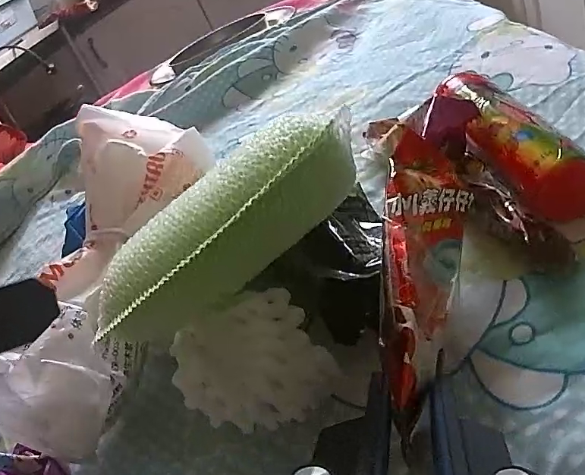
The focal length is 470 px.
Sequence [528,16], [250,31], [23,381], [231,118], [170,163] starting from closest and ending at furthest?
1. [23,381]
2. [170,163]
3. [231,118]
4. [250,31]
5. [528,16]

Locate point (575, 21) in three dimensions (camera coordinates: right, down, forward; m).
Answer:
(0.618, -0.526, 0.853)

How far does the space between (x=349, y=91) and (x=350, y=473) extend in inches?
10.34

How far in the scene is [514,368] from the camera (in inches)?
4.80

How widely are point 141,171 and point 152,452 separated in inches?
4.28

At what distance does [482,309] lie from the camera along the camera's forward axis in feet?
0.46

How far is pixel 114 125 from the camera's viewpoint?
200 mm

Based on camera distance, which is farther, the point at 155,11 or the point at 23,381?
the point at 155,11

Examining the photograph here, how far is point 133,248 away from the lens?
12.4 centimetres

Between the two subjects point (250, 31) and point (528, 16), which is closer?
point (250, 31)

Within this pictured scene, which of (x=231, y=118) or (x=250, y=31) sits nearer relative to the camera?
(x=231, y=118)

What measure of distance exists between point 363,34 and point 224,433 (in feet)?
1.10

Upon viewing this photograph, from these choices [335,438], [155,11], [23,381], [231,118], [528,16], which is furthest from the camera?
[155,11]

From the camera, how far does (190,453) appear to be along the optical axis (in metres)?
0.15

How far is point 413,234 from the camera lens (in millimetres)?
130

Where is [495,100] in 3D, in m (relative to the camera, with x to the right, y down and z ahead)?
(0.082, -0.060, 0.177)

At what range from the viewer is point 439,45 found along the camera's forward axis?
299 millimetres

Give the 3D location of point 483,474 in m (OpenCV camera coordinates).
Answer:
(0.035, 0.046, 0.076)

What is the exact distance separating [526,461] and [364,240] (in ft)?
0.30

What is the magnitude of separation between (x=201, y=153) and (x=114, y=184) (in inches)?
1.63

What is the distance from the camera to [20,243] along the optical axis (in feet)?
1.26

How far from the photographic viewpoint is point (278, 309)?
4.96 inches

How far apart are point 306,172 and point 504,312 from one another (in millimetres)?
81
